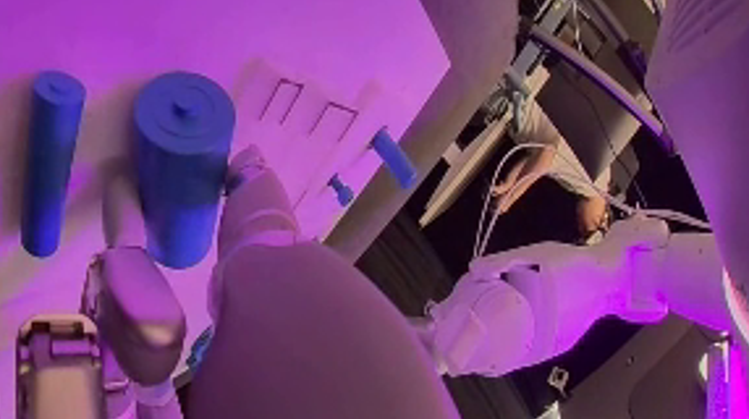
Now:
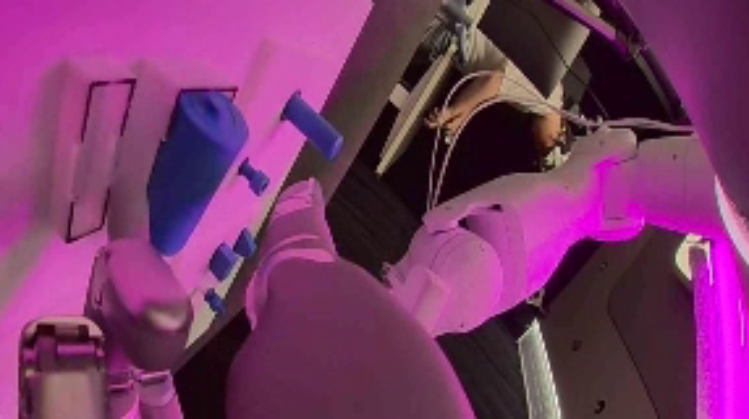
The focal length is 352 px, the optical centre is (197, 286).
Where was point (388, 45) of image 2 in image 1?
[455, 103]
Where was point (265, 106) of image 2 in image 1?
[360, 132]
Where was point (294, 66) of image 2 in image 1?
[386, 105]
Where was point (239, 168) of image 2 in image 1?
[327, 183]
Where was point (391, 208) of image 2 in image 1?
[429, 262]
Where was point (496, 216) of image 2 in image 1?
[534, 274]
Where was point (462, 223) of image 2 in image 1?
[502, 276]
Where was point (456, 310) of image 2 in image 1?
[489, 353]
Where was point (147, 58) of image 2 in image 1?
[301, 70]
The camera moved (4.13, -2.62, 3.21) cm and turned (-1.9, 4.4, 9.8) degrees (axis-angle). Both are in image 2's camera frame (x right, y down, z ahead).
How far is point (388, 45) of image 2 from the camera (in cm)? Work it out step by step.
Same point in image 1: (455, 103)
Lens distortion: too large to triangulate
Estimated depth ≈ 37.1 cm
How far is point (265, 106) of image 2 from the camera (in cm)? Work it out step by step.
Same point in image 1: (360, 132)
Lens distortion: too large to triangulate
Estimated depth ≈ 20.8 cm
